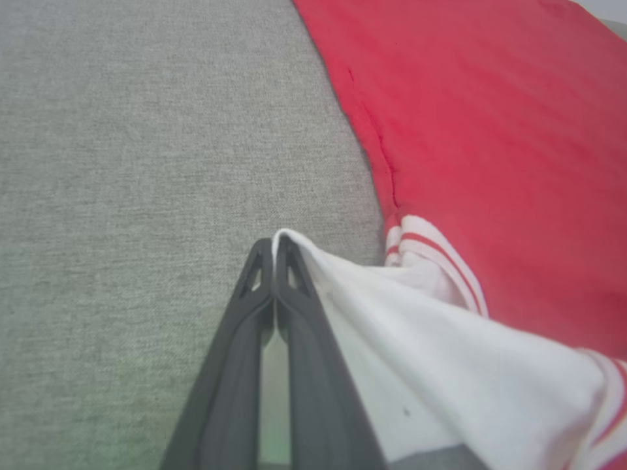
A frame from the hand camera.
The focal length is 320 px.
sensor-to-spot at pixel (205, 113) distance - 6.1 inches
the spot at pixel (32, 237) distance from viewpoint - 4.4 inches
Euclidean distance the spot at pixel (129, 186) to the spot at pixel (32, 237) - 1.6 inches
range the spot at pixel (231, 183) to the spot at pixel (50, 98) - 4.2 inches
the spot at pixel (231, 183) depth (from camera) - 5.4 inches
less depth (the spot at pixel (399, 179) vs the spot at pixel (129, 186)) - the spot at pixel (129, 186)
camera range to the spot at pixel (69, 108) - 5.6 inches
